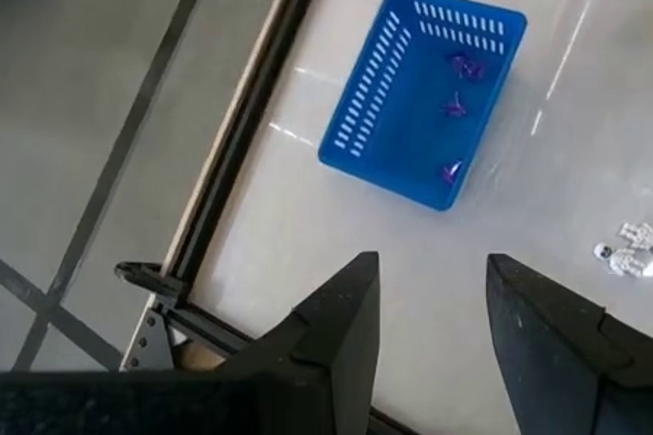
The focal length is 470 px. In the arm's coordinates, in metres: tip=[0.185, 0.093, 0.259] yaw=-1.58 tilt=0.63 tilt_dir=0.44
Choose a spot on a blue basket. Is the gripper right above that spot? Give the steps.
Blue basket: pixel (417, 92)
Spot straight below the gripper: (513, 286)
Gap right in the picture ≈ -0.071 m
Gap up in the picture ≈ 0.164 m
Picture right, in the arm's axes = (cos(yaw), sin(yaw)) = (cos(-1.58), sin(-1.58)) = (-0.009, -1.000)
Picture up, in the arm's axes = (-sin(yaw), cos(yaw)) = (1.000, -0.009)
Move = gap right * picture right + gap up * picture up = -0.071 * (-0.009, -1.000) + 0.164 * (1.000, -0.009) = (0.165, 0.070) m
New position = tip + move = (0.185, 0.093) + (0.165, 0.070) = (0.350, 0.163) m
Distance to move = sqrt(0.165^2 + 0.070^2) = 0.179 m
Lined up (within 0.02 m)? 0.179 >= 0.02, so no
